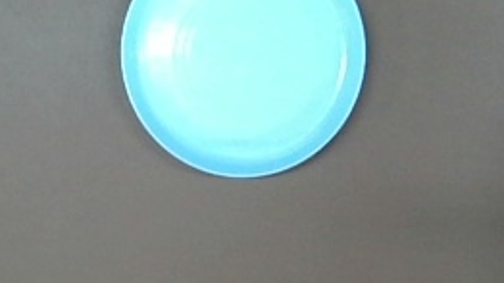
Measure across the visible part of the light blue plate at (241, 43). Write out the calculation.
Real span ~ 18.4 cm
Opposite edges: (122, 51), (364, 51)
Span in pixels = 364 - 122 = 242 px
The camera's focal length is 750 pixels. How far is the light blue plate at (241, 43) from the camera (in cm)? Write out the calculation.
Depth = focal length * real span / span in pixels = 750 * 18.4 / 242 = 57.0 cm
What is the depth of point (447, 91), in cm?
58.3
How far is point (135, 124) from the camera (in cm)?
59.4
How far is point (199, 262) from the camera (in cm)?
61.2
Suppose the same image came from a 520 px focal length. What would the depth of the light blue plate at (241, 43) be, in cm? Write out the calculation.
Depth = focal length * real span / span in pixels = 520 * 18.4 / 242 = 39.5 cm
